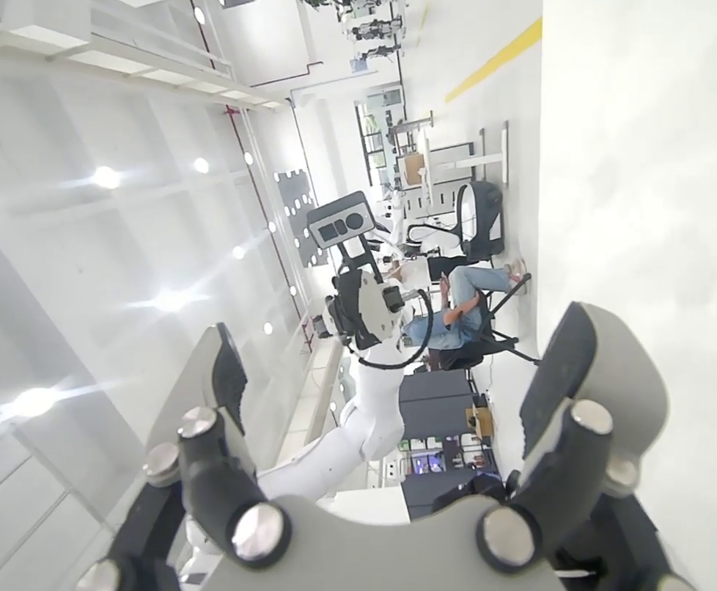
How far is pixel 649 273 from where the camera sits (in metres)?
0.268

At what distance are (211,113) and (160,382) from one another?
15.118 feet

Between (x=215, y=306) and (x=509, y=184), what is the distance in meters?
4.583

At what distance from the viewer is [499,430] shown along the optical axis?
409.5 centimetres

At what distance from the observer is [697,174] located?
0.697 feet

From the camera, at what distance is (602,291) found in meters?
0.339

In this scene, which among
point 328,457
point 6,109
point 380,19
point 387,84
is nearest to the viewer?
point 328,457

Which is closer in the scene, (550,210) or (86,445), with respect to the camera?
(550,210)

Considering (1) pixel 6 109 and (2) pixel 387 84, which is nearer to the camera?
(1) pixel 6 109

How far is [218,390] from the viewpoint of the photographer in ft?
0.322

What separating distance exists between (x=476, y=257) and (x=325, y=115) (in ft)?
16.430

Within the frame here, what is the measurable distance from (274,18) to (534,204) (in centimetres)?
619.4

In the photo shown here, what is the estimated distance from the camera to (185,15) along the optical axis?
18.635 feet

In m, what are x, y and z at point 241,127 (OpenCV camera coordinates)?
(-2.225, -3.253, 6.641)

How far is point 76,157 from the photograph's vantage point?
3.931m

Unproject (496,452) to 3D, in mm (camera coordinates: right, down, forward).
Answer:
(1993, 2239, 4436)

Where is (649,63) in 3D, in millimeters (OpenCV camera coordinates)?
(235, -187, 246)

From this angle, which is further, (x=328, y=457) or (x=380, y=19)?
(x=380, y=19)

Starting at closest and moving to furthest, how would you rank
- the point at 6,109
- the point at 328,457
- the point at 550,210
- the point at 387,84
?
the point at 550,210
the point at 328,457
the point at 6,109
the point at 387,84

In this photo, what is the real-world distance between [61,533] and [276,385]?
312.4 cm

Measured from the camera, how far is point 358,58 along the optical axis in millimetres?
5969

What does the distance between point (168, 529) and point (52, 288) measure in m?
4.532

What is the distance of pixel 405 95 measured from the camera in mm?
6107
